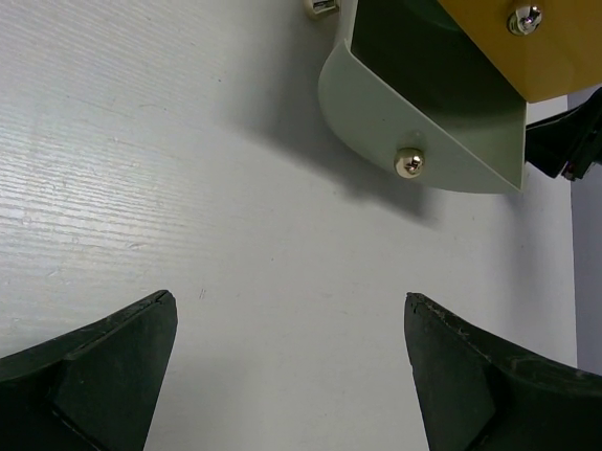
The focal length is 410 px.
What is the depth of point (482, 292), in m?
0.472
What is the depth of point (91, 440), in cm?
9.2
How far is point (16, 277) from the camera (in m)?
0.195
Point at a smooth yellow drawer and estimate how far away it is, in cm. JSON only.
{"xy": [581, 46], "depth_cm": 28.6}
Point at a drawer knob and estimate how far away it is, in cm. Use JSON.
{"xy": [526, 18], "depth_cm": 25.8}
